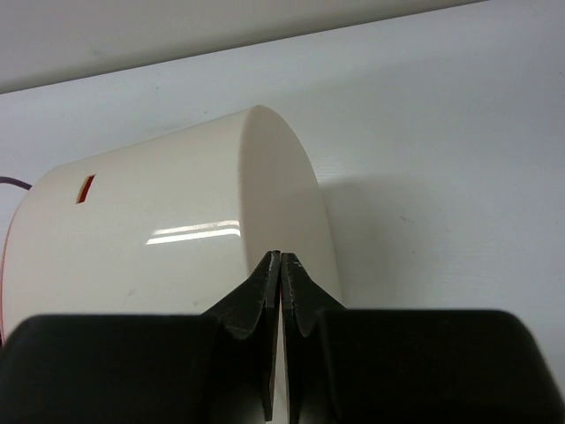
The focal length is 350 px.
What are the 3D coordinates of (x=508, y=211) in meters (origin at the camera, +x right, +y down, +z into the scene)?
(0.227, 0.001, 0.342)

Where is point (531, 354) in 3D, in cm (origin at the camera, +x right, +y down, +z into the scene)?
(2.3, 1.3, 3.1)

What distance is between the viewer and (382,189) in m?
0.386

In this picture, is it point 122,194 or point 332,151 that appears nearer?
point 122,194

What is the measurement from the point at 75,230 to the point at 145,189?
0.163 ft

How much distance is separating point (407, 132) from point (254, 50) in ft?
0.771

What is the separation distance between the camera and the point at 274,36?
0.464 metres

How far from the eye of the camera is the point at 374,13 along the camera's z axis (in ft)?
1.353

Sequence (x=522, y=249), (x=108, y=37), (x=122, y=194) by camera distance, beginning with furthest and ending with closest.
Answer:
1. (x=108, y=37)
2. (x=522, y=249)
3. (x=122, y=194)

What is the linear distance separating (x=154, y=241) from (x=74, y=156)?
48.0 cm

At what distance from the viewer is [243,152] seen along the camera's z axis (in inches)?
7.43

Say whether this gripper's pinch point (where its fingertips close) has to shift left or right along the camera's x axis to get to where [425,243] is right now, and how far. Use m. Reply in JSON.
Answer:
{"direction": "right", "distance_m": 0.154}

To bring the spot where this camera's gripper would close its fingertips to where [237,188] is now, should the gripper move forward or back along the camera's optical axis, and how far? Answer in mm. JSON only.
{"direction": "forward", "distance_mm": 27}

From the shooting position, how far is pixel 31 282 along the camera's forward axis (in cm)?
20.1

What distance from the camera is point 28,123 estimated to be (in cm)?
61.6

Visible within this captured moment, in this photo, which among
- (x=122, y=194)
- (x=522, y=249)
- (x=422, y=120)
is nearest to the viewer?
(x=122, y=194)

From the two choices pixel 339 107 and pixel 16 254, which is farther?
pixel 339 107

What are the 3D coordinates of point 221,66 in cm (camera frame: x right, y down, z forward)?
(-8.2, -20.2, 48.6)

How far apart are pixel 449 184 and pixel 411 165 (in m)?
0.043

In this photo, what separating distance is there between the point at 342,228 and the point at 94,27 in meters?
0.423

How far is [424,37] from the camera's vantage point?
394mm

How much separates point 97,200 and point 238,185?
9.1cm

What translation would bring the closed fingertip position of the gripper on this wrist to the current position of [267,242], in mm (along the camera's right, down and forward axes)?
(-6, -4, 40)

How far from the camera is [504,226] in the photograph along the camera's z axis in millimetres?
341

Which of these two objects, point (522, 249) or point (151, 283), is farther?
point (522, 249)

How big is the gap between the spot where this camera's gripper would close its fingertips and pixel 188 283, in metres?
0.052

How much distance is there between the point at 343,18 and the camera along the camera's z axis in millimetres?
424
